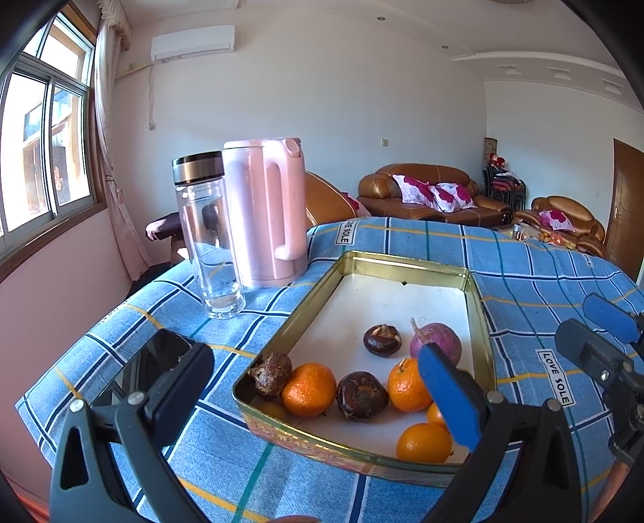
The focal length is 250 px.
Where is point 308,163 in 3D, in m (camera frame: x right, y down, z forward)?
(-0.064, -1.157, 2.376)

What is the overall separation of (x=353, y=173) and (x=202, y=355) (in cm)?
282.2

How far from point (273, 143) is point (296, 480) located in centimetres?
34.3

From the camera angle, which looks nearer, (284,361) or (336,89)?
(284,361)

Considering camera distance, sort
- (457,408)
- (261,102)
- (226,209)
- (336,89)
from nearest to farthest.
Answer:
1. (457,408)
2. (226,209)
3. (261,102)
4. (336,89)

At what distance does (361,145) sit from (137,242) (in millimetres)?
2524

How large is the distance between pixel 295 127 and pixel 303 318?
2.430 metres

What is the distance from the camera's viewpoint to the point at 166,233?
5.297ft

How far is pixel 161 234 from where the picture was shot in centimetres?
159.4

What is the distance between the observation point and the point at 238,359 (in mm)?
246

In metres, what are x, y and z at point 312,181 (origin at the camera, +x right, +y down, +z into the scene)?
(-0.015, -0.550, 1.368)

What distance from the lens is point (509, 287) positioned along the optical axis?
0.339 meters

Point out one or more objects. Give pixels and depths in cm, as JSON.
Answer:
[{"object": "gold tin tray", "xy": [481, 322], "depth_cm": 21.8}, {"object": "phone", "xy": [161, 354], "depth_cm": 23.7}, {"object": "blue plaid tablecloth", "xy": [523, 282], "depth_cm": 34.1}]

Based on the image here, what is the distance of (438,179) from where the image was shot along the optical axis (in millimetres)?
2693

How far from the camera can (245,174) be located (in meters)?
0.307

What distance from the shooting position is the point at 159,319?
11.31 inches

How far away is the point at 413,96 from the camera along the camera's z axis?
241.3cm

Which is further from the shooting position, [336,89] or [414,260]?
[336,89]
